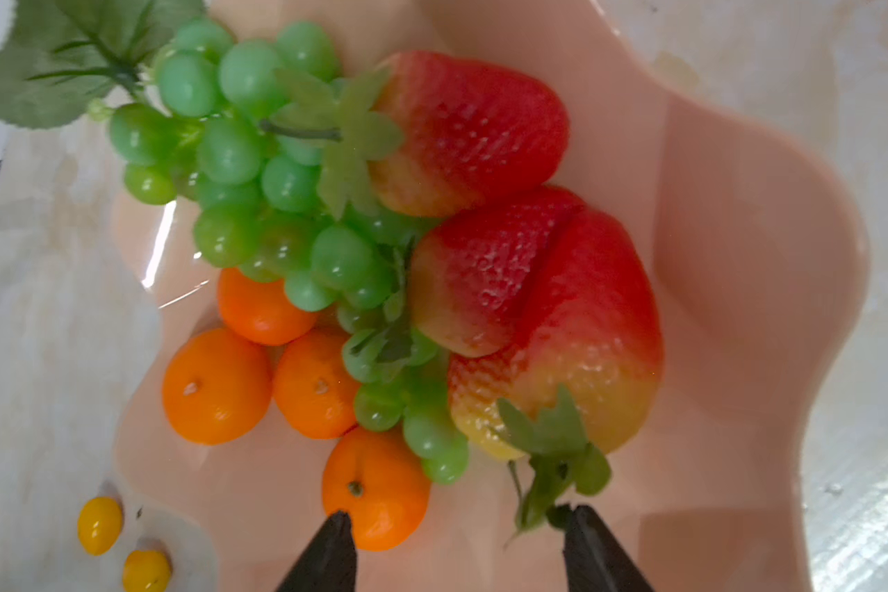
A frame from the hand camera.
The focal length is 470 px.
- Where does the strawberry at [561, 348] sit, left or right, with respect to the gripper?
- right
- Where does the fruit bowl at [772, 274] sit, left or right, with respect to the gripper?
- right
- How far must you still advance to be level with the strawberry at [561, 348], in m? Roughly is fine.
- 0.03 metres
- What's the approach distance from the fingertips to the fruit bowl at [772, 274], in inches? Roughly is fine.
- 1 inch
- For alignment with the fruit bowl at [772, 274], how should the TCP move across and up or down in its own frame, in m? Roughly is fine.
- 0.06 metres to the right / 0.05 metres up
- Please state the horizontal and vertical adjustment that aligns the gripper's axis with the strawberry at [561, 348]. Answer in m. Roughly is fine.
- 0.02 metres to the right / 0.02 metres up
